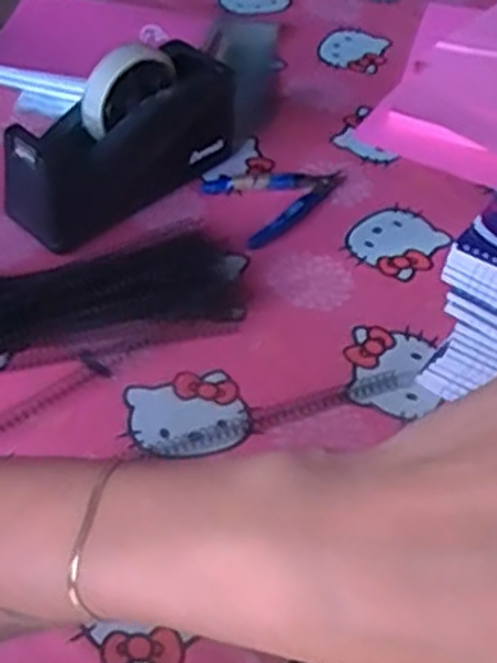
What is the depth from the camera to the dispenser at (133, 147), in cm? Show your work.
Edges: (4, 204), (231, 68)
Physical size across the line of sight ≈ 21.6 cm
Size in pixels = √((231 − 4)² + (204 − 68)²) = 265 px
Focal length ≈ 850 px
Depth = focal length × physical size ÷ size in pixels = 850 × 21.6 ÷ 265 = 69.3 cm
